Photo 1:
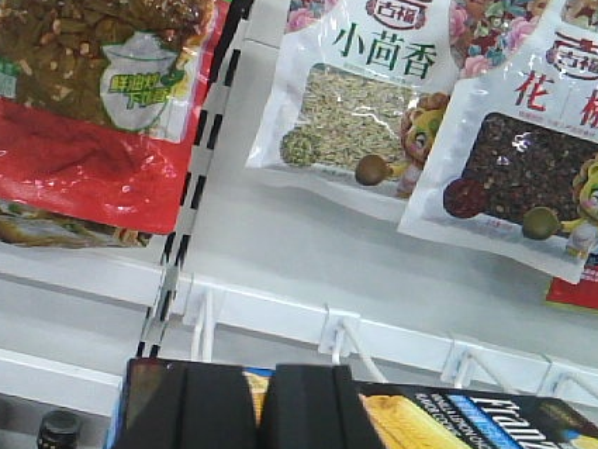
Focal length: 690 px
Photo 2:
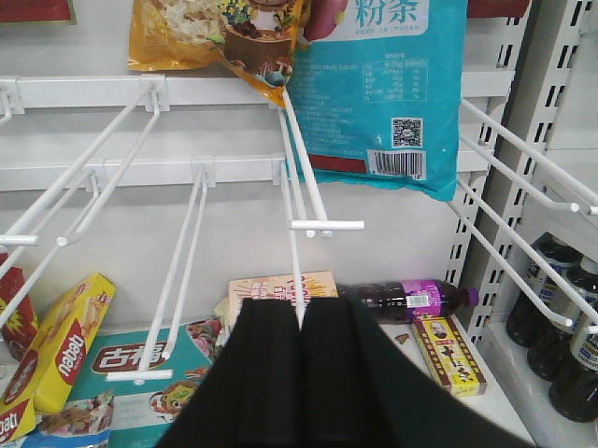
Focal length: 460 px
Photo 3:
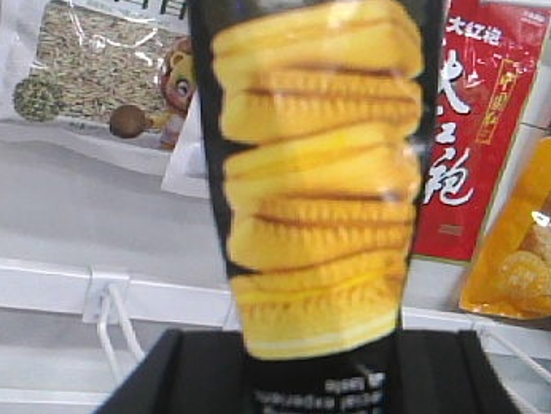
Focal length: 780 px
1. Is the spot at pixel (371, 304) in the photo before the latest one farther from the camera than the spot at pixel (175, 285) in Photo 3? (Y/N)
Y
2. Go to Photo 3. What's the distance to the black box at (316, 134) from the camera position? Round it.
3 in
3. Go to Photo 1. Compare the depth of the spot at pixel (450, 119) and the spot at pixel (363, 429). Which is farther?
the spot at pixel (450, 119)
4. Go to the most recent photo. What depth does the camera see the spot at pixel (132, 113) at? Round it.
18 in
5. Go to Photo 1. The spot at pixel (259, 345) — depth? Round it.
22 in
